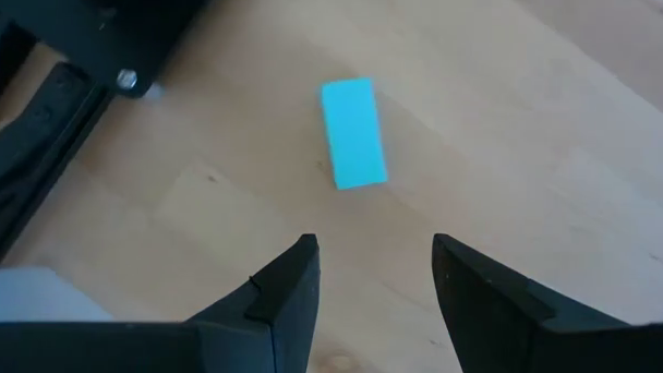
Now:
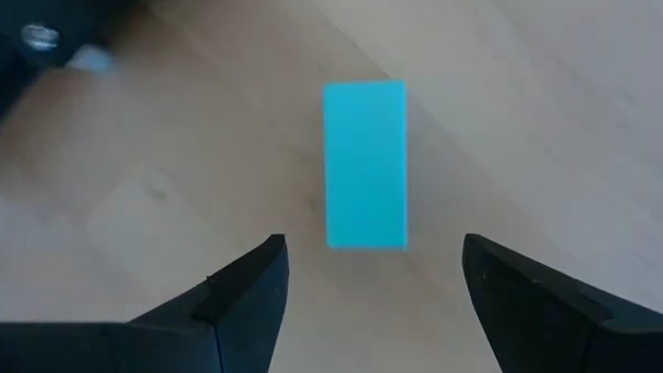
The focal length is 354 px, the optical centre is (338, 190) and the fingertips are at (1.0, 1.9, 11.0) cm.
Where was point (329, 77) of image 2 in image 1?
[317, 81]
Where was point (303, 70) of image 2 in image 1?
[298, 78]
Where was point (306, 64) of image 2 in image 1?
[300, 74]
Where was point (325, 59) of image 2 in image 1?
[312, 68]
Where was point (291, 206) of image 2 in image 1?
[304, 170]
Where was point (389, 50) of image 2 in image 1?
[353, 56]
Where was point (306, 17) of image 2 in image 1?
[295, 41]
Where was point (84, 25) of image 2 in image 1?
[150, 64]
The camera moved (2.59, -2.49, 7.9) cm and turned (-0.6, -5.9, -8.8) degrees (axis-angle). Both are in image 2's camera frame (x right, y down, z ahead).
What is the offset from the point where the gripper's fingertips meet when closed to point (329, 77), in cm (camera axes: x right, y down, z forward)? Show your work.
Match in image 1: (317, 81)
Lens distortion: small
Corrected for the turn = (317, 81) rotated by (0.6, 5.9, 8.8) degrees = (371, 78)
Shift in x = 371 - 329 = 42 px
Pixels from centre = 371 - 338 = 33 px
Depth = (focal length * move right - pixels from centre * move ahead) / shift = (354 * 2.59 - 33 * 7.9) / 42 = (916.86 - 260.7) / 42 = 656.16 / 42 = 15.6 cm
Right of the camera = (x - centre x) * depth / focal length = (329 - 338) * 15.6 / 354 = -0.4 cm
Down from the camera = (y - centre y) * depth / focal length = (77 - 190) * 15.6 / 354 = -5.0 cm
From the fingertips = (right, down, depth) - fingertips = (-0.4, -5.0, 15.6) - (1.0, 1.9, 11.0) = (-1.4, -6.9, 4.6) cm
Between the fingers? no
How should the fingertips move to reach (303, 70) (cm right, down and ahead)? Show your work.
Match in image 1: (298, 78)
Lens distortion: small
Corrected for the turn = (298, 78) rotated by (0.6, 5.9, 8.8) degrees = (352, 72)
Shift in x = 352 - 303 = 49 px
Pixels from centre = 352 - 338 = 14 px
Depth = (focal length * move right - pixels from centre * move ahead) / shift = (354 * 2.59 - 14 * 7.9) / 49 = (916.86 - 110.6) / 49 = 806.26 / 49 = 16.5 cm
Right of the camera = (x - centre x) * depth / focal length = (303 - 338) * 16.5 / 354 = -1.6 cm
Down from the camera = (y - centre y) * depth / focal length = (70 - 190) * 16.5 / 354 = -5.6 cm
From the fingertips = (right, down, depth) - fingertips = (-1.6, -5.6, 16.5) - (1.0, 1.9, 11.0) = (-2.6, -7.5, 5.5) cm
Between the fingers? no
